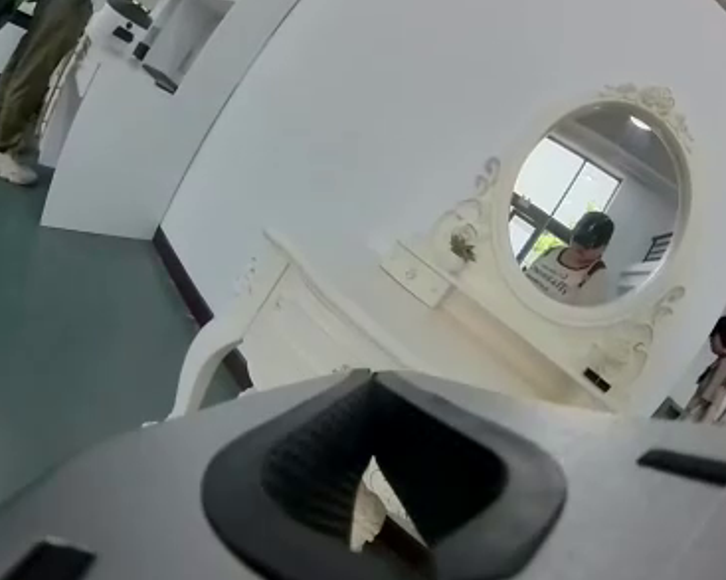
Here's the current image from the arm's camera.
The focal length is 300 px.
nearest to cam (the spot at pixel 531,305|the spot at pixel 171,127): spot at pixel 531,305
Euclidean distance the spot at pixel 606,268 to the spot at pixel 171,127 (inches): 68
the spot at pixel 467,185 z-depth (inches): 30
